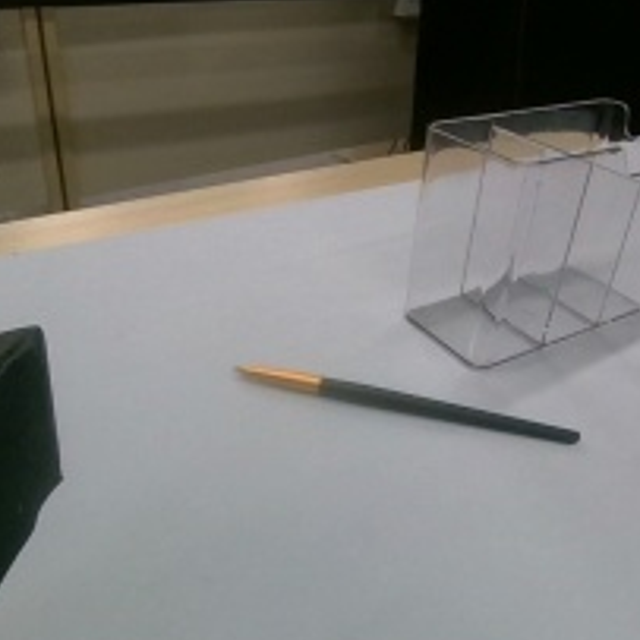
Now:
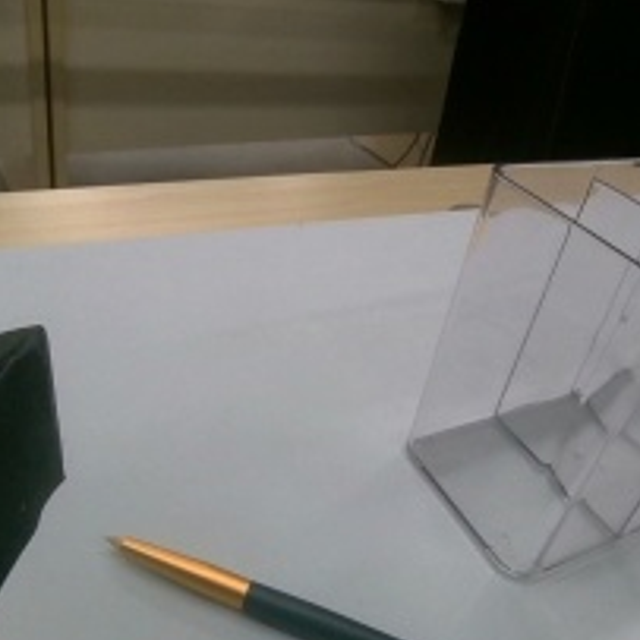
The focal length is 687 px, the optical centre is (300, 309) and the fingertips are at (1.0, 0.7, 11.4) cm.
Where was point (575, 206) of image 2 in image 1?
[485, 144]
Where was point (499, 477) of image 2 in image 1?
[467, 324]
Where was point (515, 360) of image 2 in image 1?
[465, 262]
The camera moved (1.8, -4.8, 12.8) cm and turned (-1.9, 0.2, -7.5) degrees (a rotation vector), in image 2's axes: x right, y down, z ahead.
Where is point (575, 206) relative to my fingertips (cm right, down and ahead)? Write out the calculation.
Same point in image 1: (485, 144)
Lens distortion: small
Corrected for the turn = (485, 144) rotated by (1.9, -0.2, 7.5) degrees = (505, 146)
Shift in x = 505 - 575 = -70 px
Pixels from centre = 505 - 300 = 205 px
Depth = (focal length × move right - pixels from centre × move ahead) / shift = (687 × 1.8 - 205 × 12.8) / (-70) = (1236.6 - 2624) / (-70) = -1387.4 / (-70) = 19.8 cm
Right of the camera = (x - centre x) × depth / focal length = (575 - 300) × 19.8 / 687 = 7.9 cm
Down from the camera = (y - centre y) × depth / focal length = (206 - 309) × 19.8 / 687 = -3.0 cm
Offset = (right, down, depth) - fingertips = (7.9, -3.0, 19.8) - (1.0, 0.7, 11.4) = (6.9, -3.7, 8.4) cm
Between the fingers? no
